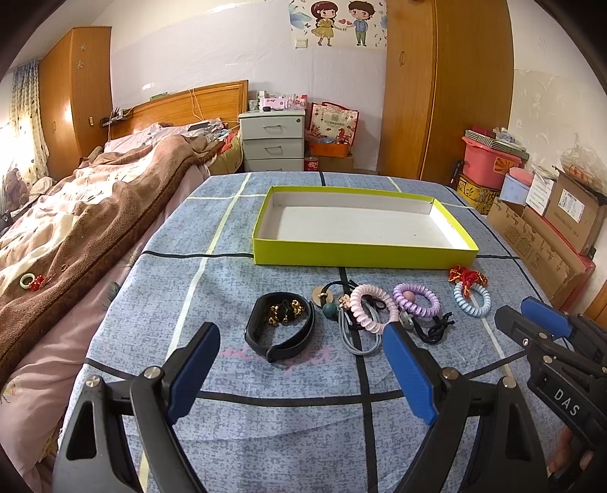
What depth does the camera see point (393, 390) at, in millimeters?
143 mm.
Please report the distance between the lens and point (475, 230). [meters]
0.323 m.
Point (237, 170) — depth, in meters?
1.314 m.
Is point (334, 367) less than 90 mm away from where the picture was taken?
No.
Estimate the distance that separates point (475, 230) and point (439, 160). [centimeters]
87.4 cm.
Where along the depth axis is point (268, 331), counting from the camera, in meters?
0.190 m.
